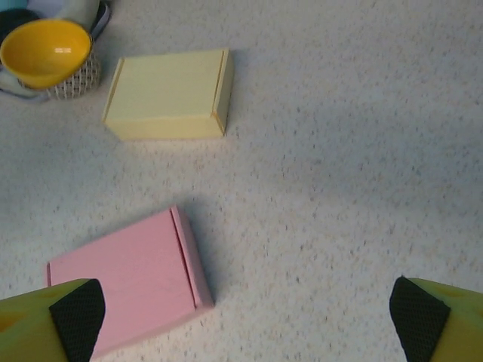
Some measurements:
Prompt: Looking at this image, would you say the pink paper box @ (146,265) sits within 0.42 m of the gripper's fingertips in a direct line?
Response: yes

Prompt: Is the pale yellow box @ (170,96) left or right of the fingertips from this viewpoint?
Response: left

